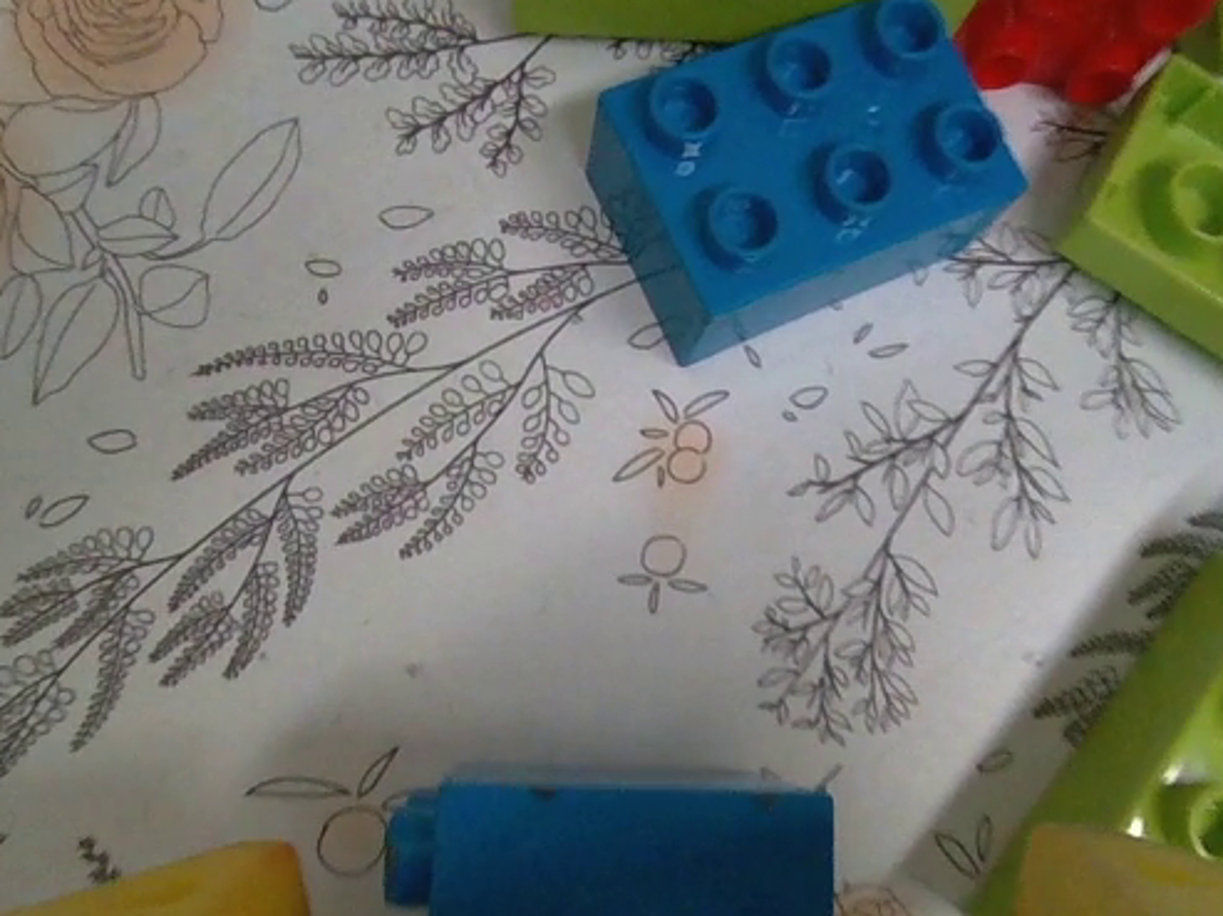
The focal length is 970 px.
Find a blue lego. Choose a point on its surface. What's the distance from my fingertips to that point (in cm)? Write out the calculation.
Where the fingertips would meet: pixel (662, 884), depth ≈ 9.4 cm
Blue lego: pixel (797, 167), depth ≈ 11.9 cm
Forward = object depth - fingertip depth = 11.9 - 9.4 = 2.5 cm
Right of the fingertips ≈ 1.7 cm
Down from the fingertips ≈ -7.9 cm
Distance = √(forward² + right² + down²) = √(2.5² + 1.7² + (-7.9)²) = 8.5 cm
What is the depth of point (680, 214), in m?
0.116
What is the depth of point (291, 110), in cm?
13.2
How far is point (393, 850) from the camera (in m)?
0.091
